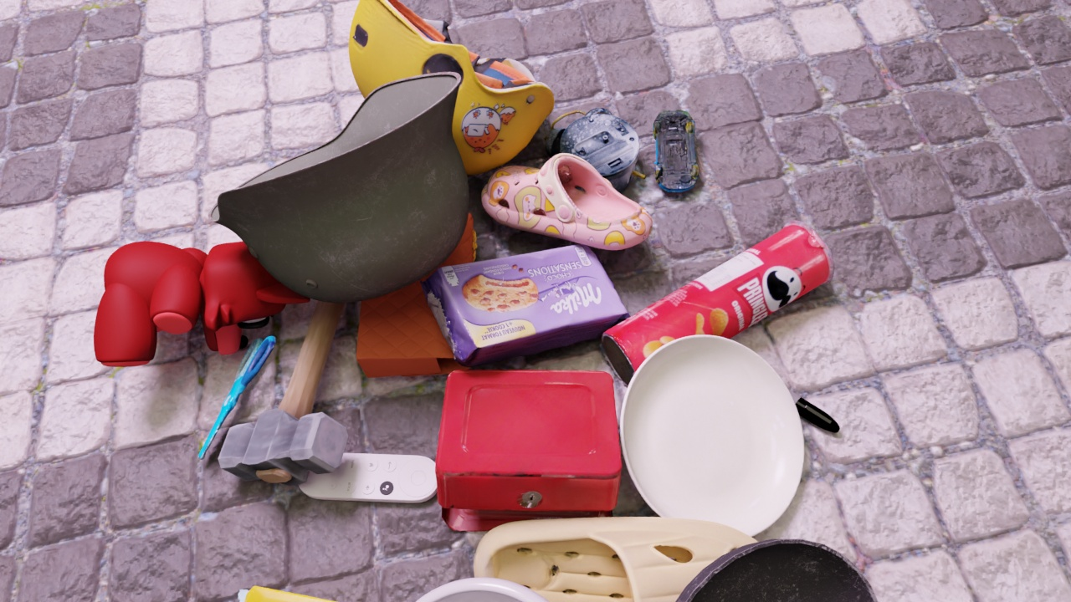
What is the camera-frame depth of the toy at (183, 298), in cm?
76.7
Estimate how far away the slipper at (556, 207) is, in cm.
80.1
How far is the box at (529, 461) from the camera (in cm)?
67.9
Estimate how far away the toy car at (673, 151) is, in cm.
87.2
